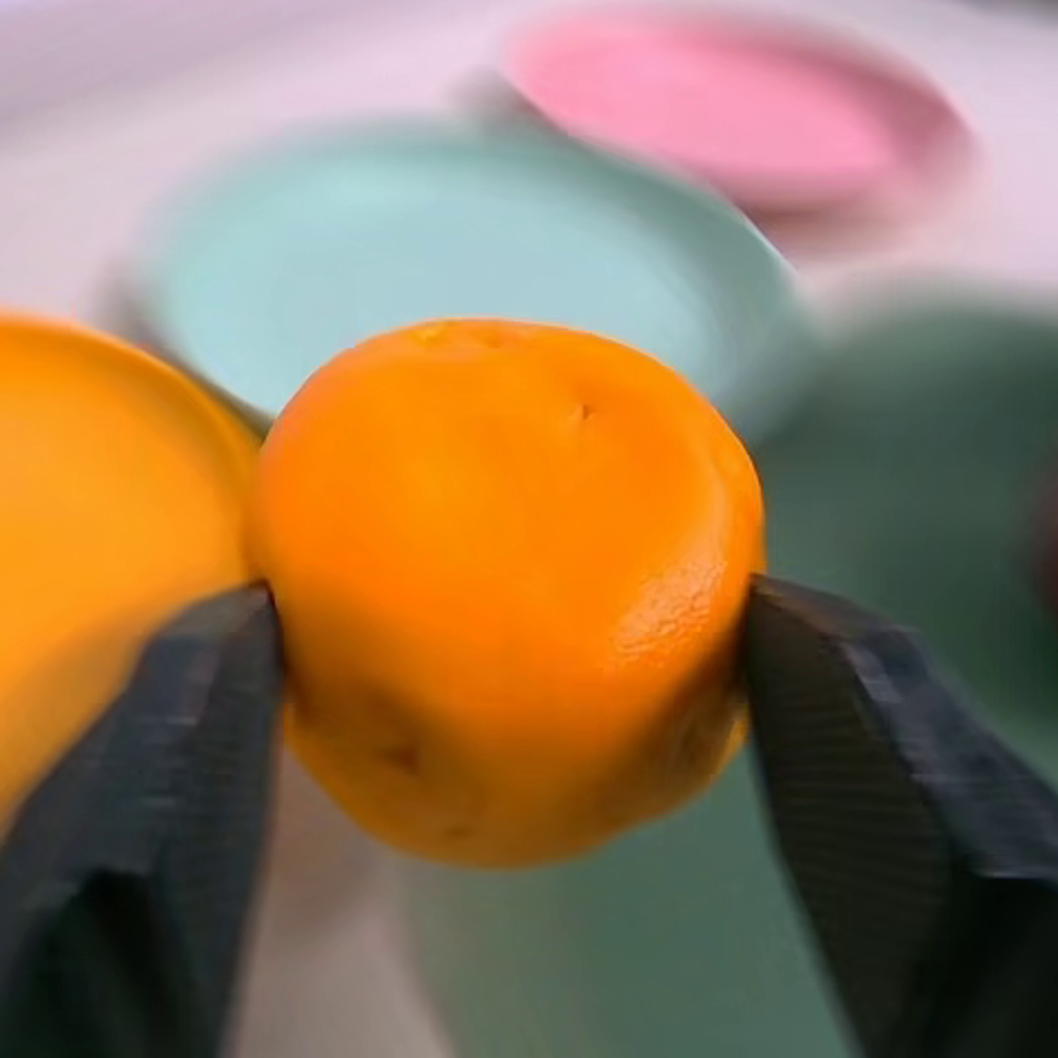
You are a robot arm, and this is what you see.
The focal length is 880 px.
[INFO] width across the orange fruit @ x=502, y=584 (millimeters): 52
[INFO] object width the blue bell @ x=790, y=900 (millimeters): no blue bell in view
